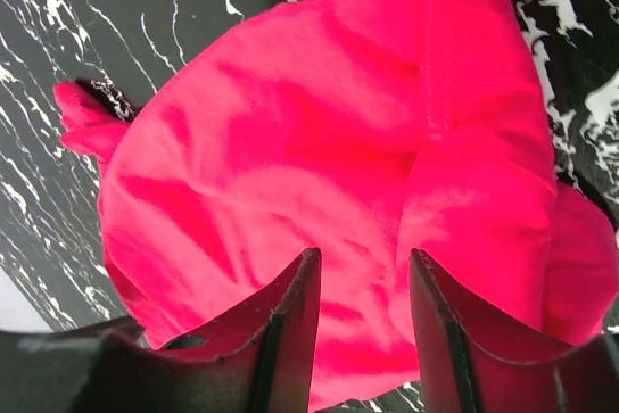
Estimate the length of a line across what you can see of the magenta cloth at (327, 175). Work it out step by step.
True size: about 21.8 cm
Edge pixels: (259, 16), (415, 379)
Apparent size = sqrt((415 - 259)^2 + (379 - 16)^2) = 395 px
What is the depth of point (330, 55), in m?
0.196
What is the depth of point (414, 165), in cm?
18.8
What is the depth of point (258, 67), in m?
0.219
